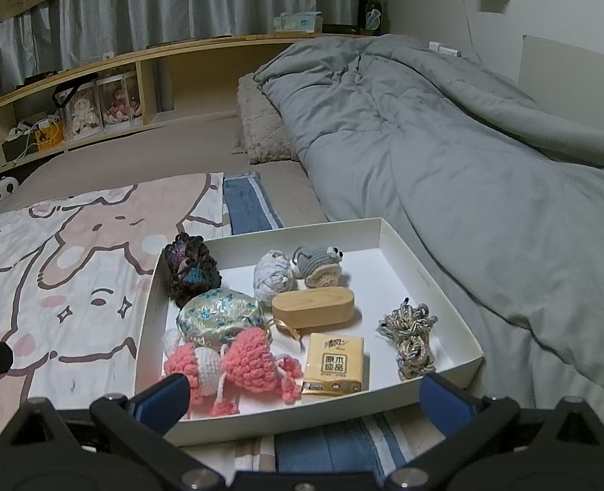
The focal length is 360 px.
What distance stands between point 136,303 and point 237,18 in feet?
4.379

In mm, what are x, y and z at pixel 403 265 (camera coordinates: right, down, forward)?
(132, 24, 450)

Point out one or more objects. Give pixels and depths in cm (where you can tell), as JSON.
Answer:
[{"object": "wooden case", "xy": [312, 308], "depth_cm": 37.1}, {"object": "braided cord", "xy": [413, 338]}, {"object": "yellow tissue pack", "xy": [334, 364], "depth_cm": 31.2}, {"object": "blue patterned pouch", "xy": [218, 318], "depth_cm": 36.5}, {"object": "grey crochet toy", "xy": [318, 261], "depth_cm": 42.5}, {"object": "white yarn ball", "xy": [273, 277], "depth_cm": 40.5}]

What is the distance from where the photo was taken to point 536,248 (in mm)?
302

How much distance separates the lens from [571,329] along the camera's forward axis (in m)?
0.224

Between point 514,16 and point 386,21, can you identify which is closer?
point 514,16

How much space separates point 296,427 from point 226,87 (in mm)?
1436

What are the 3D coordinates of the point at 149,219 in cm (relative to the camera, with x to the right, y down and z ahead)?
(-28.7, -5.4, 62.9)

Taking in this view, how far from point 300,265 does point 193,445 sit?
24.6cm

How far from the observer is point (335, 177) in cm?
63.6

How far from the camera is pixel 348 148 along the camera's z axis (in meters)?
0.666

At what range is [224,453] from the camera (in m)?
0.265

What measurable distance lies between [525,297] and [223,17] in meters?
1.511

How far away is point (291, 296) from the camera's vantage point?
39.2cm

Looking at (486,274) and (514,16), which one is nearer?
(486,274)

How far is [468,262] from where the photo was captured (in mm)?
346

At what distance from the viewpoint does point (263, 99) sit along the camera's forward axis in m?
0.961

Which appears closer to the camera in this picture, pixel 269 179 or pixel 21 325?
pixel 21 325
